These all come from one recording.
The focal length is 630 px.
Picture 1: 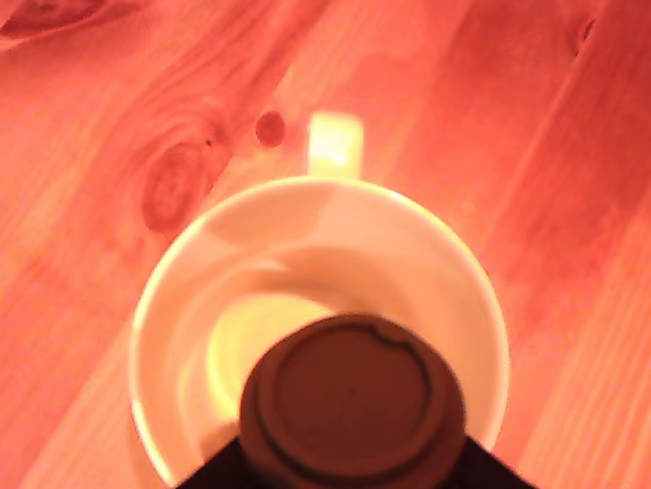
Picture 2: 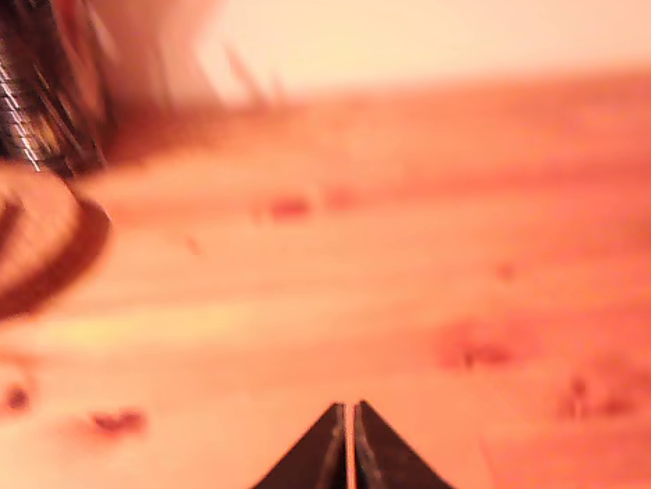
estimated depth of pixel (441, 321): 463 mm
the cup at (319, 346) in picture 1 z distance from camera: 109 mm
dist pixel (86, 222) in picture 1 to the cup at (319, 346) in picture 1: 135 mm
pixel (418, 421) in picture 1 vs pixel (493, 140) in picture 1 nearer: pixel (418, 421) in picture 1
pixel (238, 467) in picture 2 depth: 371 mm
